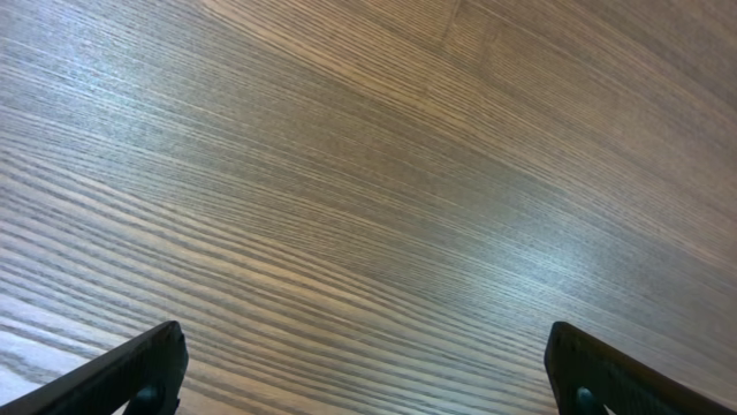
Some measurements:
Input: nearer the camera? the spot at pixel (377, 137) or the spot at pixel (720, 238)
A) the spot at pixel (720, 238)
B) the spot at pixel (377, 137)
Output: B
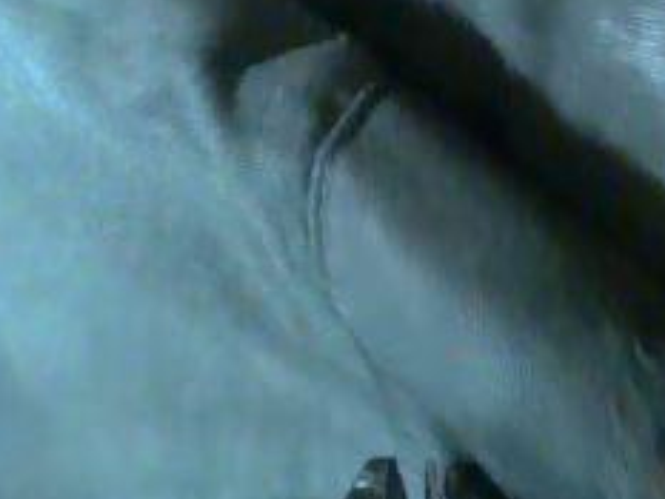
Input: nearer the camera? the spot at pixel (112, 414) or the spot at pixel (241, 49)
A) the spot at pixel (241, 49)
B) the spot at pixel (112, 414)
Output: A
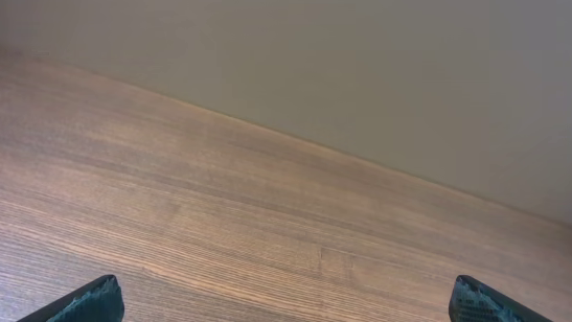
Input: nearer the camera? the spot at pixel (130, 282) or the spot at pixel (147, 213)
A) the spot at pixel (147, 213)
B) the spot at pixel (130, 282)
Output: B
